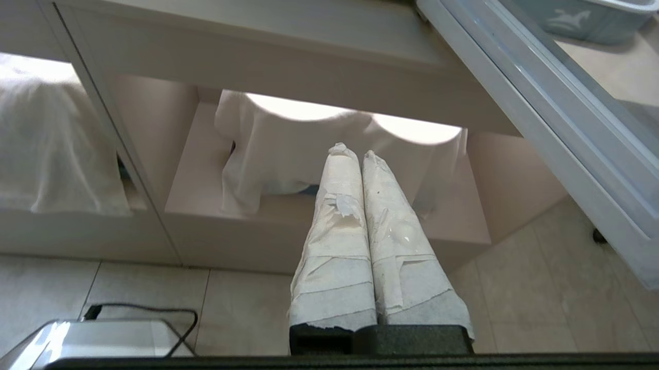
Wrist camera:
Query: What's the spatial distance between pixel (155, 303) and pixel (592, 169)?
(a) 1123 millimeters
(b) 1729 millimeters
Result: a
Query: Please report the distance between the lens and pixel (592, 169).
(a) 160 millimeters
(b) 93 millimeters
(c) 277 millimeters
(d) 54 millimeters
Result: c
Query: What's the as-the-crow-flies distance from pixel (555, 240) to pixel (386, 20)?
(a) 6694 millimeters
(b) 1487 millimeters
(c) 3155 millimeters
(d) 701 millimeters
Result: b
Query: Order pixel (386, 20) and pixel (155, 303) by distance to the camera: which is closest?
(a) pixel (155, 303)
(b) pixel (386, 20)
Result: b
